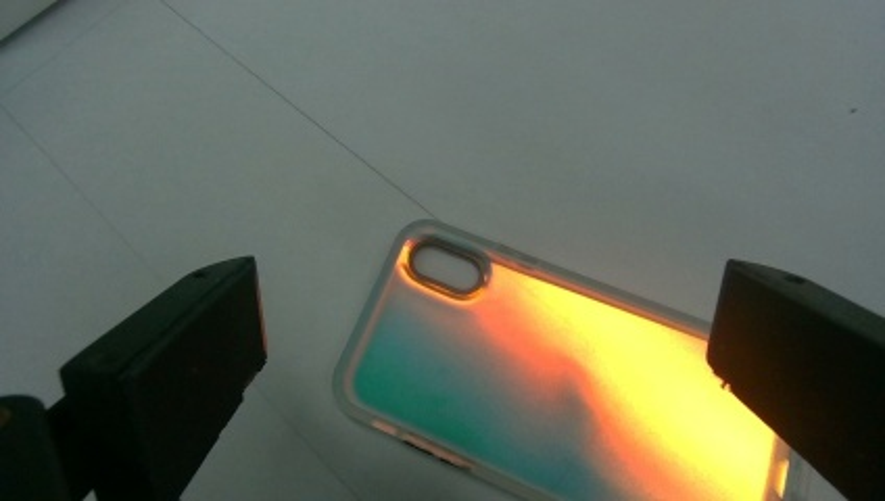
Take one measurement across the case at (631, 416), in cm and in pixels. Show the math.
Actual size: about 15.3 cm
Endpoints: (361, 315), (797, 478)
Size in the image = sqrt((797 - 361)^2 + (478 - 315)^2) = 465 px
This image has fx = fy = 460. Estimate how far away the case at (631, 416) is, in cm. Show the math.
Distance = focal length * actual size / size in the image = 460 * 15.3 / 465 = 15.1 cm
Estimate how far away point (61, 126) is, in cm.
21.5
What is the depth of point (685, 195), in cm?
17.5
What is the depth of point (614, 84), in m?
0.195
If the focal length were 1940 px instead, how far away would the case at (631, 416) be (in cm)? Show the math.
Distance = focal length * actual size / size in the image = 1940 * 15.3 / 465 = 63.8 cm
